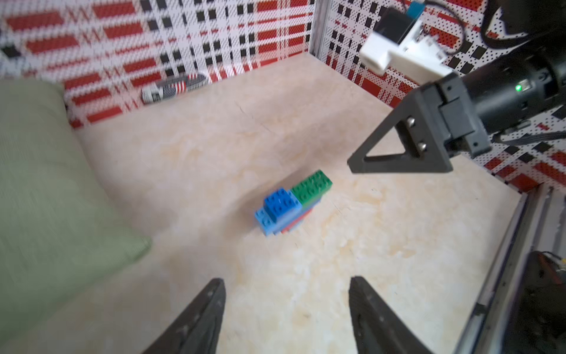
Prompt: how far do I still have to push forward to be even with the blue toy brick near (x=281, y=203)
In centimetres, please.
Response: 16 centimetres from the fingertips.

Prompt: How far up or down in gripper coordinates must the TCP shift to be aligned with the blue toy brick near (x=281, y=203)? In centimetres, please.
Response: Shift 6 centimetres down.

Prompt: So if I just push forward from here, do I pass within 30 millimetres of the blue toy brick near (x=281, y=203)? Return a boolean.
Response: false

